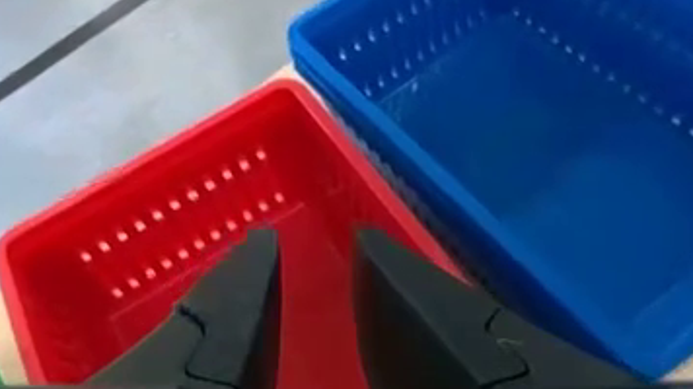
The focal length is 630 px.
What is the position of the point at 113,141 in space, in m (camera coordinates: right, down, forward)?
(-0.586, -0.134, 1.526)

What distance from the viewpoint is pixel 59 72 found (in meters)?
1.661

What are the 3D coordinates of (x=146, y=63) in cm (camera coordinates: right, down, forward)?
(-54.3, -35.7, 164.6)

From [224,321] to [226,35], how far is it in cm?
168.2

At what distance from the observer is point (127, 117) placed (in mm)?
1556

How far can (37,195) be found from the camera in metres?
1.470

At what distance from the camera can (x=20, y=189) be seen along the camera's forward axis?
4.875ft

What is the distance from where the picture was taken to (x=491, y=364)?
65 millimetres

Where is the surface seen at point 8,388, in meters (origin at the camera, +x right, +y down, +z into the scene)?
(-0.019, 0.011, 0.034)

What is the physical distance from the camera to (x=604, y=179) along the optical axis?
32.0 cm

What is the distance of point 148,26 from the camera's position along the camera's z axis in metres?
1.713

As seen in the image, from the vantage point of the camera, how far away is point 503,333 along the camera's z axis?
7.3 centimetres

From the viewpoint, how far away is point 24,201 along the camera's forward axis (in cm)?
146.5

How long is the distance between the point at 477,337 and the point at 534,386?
11 millimetres
